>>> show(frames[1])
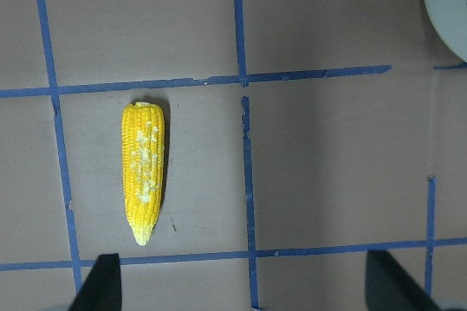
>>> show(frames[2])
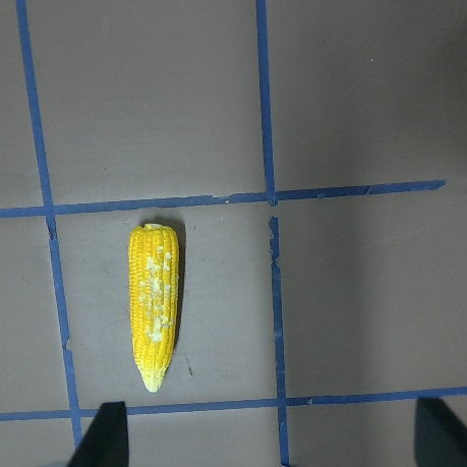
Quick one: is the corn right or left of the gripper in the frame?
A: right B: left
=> B
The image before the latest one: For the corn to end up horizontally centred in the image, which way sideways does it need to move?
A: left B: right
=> B
